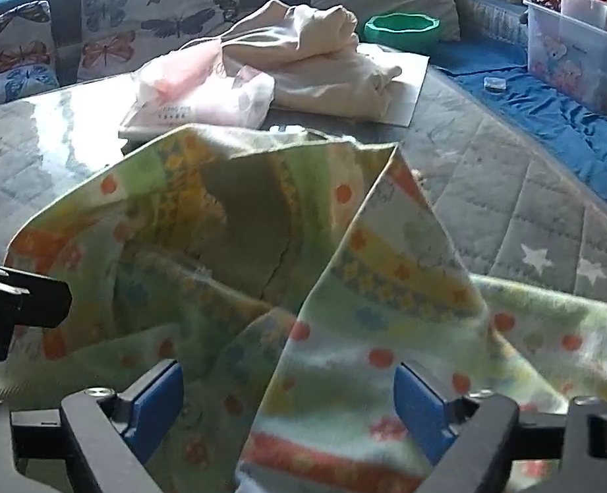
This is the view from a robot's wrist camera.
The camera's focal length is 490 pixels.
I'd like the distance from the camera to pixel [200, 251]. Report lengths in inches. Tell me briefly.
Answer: Roughly 9.3 inches from the viewpoint.
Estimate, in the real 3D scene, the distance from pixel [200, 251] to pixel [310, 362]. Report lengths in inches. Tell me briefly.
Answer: Somewhere around 3.5 inches.
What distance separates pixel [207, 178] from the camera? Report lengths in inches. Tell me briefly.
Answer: About 9.5 inches from the camera.
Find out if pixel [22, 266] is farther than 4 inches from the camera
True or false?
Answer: true
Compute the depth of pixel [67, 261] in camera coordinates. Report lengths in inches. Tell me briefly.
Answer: I'd say 7.7 inches.
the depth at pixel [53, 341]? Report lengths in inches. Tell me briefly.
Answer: About 7.4 inches.
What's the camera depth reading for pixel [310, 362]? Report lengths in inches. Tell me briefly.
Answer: It's 6.8 inches away.
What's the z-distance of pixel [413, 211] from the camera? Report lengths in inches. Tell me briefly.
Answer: About 8.2 inches.
